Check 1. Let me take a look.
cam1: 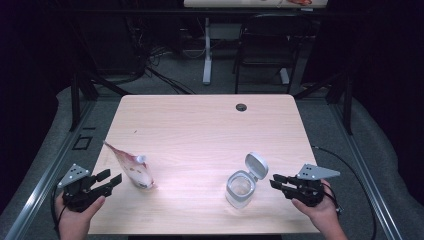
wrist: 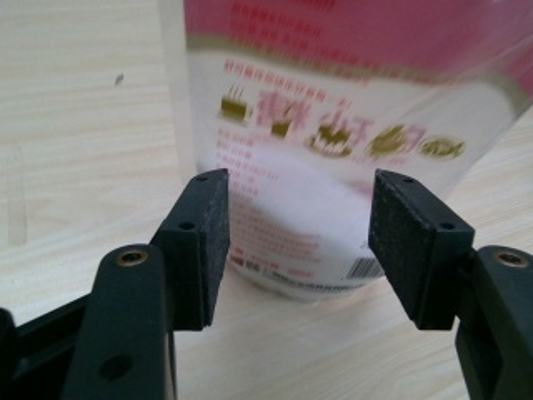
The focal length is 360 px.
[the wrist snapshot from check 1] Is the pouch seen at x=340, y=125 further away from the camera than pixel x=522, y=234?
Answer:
nope
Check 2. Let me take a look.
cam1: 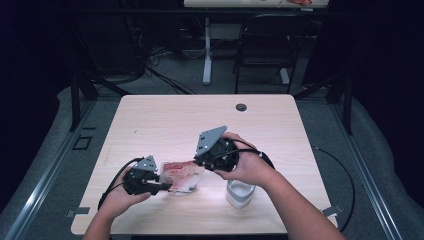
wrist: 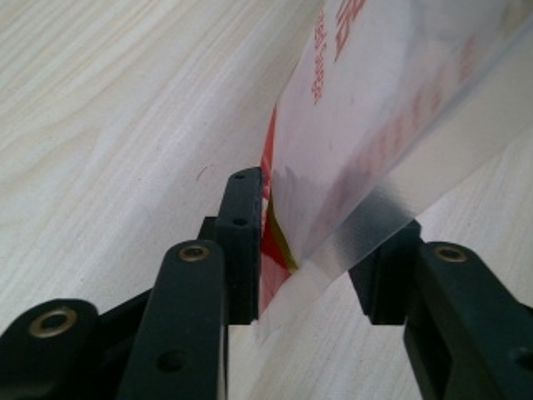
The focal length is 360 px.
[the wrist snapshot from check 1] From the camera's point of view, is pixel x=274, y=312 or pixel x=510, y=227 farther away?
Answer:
pixel x=510, y=227
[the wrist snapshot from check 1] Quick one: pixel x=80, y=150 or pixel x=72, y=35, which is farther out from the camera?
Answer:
pixel x=72, y=35
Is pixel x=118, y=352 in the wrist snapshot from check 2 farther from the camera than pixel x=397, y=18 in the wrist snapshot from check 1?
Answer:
nope
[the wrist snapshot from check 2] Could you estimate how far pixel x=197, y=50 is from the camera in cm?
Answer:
21.0 centimeters
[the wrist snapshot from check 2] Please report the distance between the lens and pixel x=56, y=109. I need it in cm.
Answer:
18.9 centimeters
